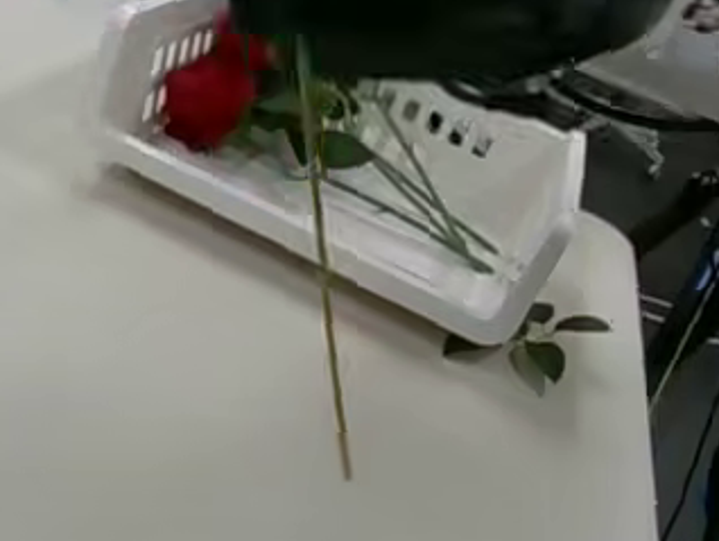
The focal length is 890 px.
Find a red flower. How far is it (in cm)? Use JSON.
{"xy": [206, 96], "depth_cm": 72.6}
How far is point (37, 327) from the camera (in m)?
0.515
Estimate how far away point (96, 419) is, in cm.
47.1
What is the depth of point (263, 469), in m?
0.486
